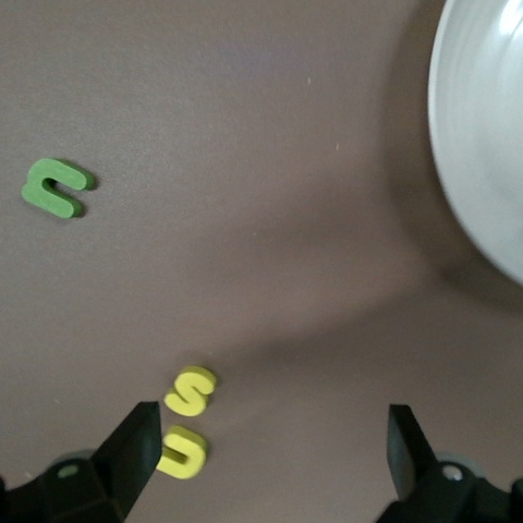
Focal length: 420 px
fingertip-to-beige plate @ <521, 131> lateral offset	right 11.7 cm
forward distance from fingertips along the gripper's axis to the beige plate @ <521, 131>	5.5 cm
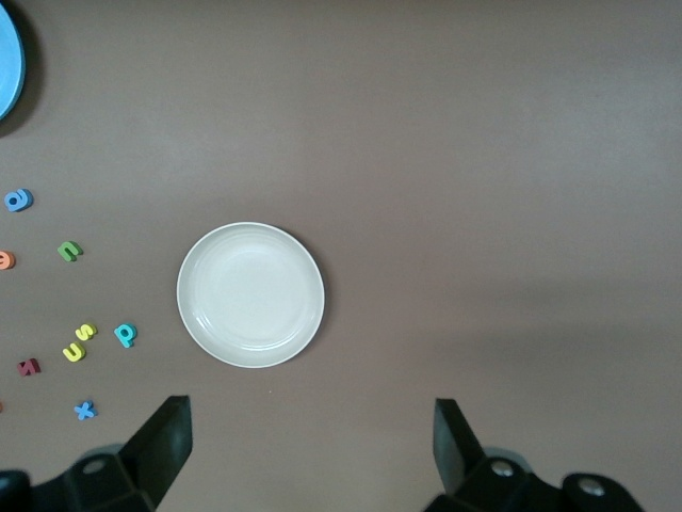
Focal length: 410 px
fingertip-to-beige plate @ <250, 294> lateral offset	left 11.3 cm
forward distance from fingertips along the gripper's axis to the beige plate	40.2 cm
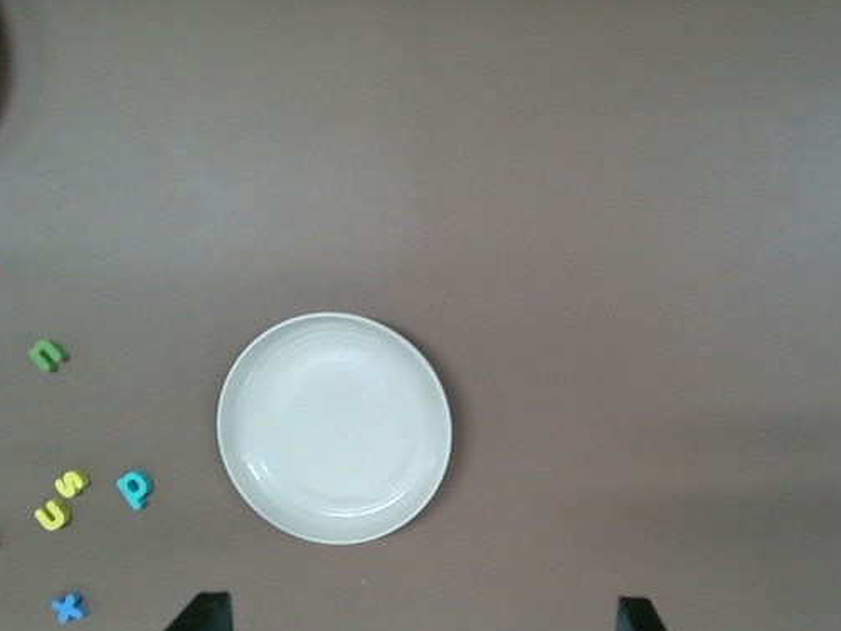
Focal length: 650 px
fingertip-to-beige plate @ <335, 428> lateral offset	left 10.5 cm
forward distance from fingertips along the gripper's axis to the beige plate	40.0 cm
